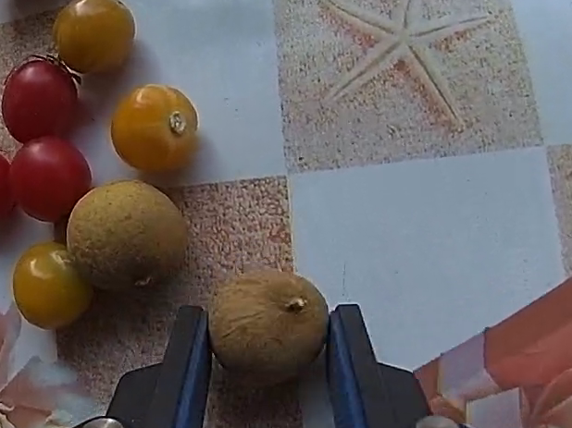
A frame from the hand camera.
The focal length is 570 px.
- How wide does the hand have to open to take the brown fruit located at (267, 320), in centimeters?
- It measures about 2.4 centimeters.
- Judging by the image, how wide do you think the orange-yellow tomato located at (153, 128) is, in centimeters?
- About 2.1 centimeters across.
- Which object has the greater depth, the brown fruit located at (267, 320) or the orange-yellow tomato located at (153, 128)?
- Probably the orange-yellow tomato.
